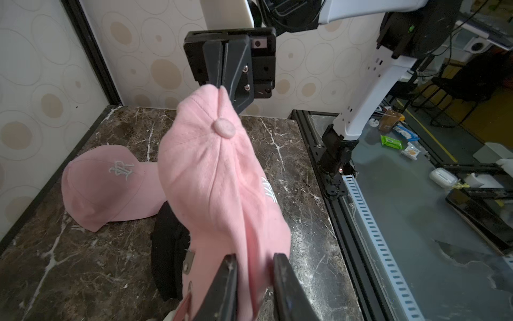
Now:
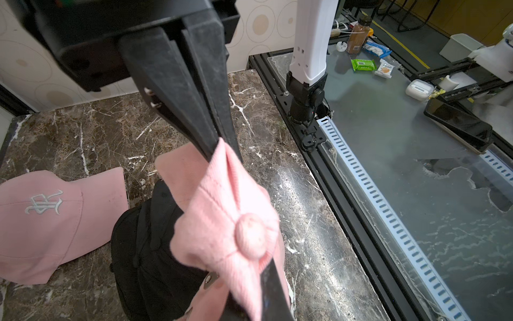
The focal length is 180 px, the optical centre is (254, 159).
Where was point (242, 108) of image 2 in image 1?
[279, 147]
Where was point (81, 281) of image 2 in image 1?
[120, 241]
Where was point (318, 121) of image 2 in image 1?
[343, 177]
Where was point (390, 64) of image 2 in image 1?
[416, 149]
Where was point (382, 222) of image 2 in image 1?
[391, 287]
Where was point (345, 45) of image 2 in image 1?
[377, 122]
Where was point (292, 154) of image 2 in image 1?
[315, 197]
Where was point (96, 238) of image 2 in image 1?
[141, 209]
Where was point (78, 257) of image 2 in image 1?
[123, 221]
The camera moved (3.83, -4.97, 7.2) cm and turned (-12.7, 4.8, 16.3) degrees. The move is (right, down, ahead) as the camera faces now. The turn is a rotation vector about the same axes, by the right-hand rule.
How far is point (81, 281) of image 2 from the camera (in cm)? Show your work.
Match in image 1: (120, 241)
Lens distortion: small, but non-square pixels can throw off triangulation
Depth ~ 32.5 cm
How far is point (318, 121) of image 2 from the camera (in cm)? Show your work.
Match in image 1: (343, 177)
Lens distortion: small
With the camera's turn undone = (343, 177) rotated by (12.7, -4.8, -16.3) degrees = (322, 114)
Shift in y = 114 - 121 = -7 px, too small to triangulate
Depth ~ 52.6 cm
